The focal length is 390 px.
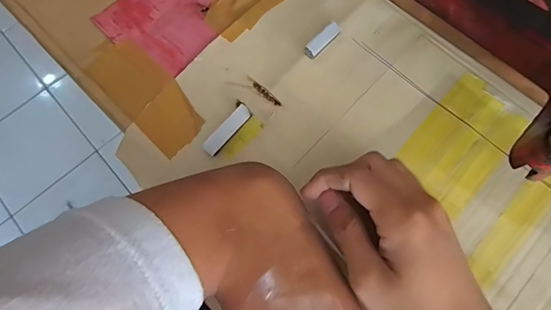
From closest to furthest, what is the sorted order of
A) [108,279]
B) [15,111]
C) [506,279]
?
1. [108,279]
2. [506,279]
3. [15,111]

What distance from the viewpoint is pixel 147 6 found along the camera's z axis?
0.339 metres

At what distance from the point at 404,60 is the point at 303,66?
0.086m

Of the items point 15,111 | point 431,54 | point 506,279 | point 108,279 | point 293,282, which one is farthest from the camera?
point 15,111

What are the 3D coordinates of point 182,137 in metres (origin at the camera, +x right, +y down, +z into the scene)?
(-0.072, -0.014, 0.305)

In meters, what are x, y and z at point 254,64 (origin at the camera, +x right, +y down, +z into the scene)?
(-0.017, -0.074, 0.316)

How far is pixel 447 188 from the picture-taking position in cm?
29.7

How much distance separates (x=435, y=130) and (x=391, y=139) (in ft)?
0.117

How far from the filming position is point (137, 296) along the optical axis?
0.622 ft

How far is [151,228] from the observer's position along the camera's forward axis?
200mm

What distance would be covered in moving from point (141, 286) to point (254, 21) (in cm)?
23.1

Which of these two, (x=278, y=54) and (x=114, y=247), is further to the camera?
(x=278, y=54)

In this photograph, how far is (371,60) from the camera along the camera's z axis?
1.069ft

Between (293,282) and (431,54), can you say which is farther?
(431,54)

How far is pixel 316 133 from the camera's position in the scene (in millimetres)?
306

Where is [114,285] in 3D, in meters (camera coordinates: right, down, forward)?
(-0.073, 0.059, 0.184)

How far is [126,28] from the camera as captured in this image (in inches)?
13.12

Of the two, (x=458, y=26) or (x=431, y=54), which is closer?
(x=458, y=26)

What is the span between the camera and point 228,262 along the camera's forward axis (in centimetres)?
22.0

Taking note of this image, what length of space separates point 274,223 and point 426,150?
14.3 centimetres

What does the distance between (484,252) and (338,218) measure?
114mm

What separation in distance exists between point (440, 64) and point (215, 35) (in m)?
0.190

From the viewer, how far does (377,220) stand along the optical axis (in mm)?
236
